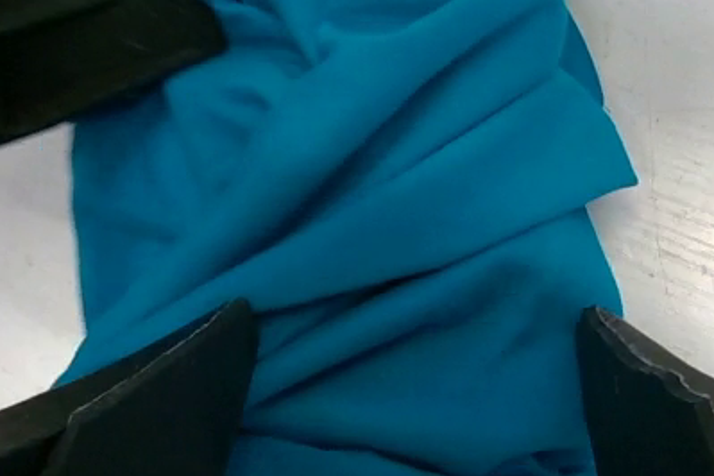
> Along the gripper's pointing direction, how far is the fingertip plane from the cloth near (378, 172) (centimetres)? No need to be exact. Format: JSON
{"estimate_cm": 3}
